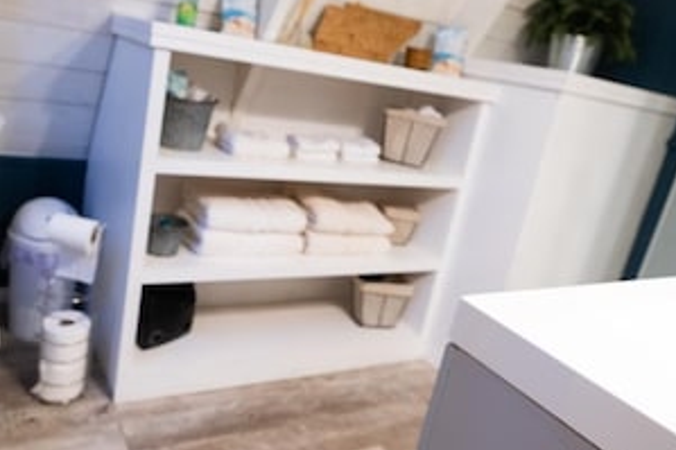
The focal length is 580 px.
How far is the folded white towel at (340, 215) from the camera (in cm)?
194.8
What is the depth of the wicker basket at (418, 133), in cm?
199.0
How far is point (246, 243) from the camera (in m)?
1.783
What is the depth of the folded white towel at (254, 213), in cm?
179.2
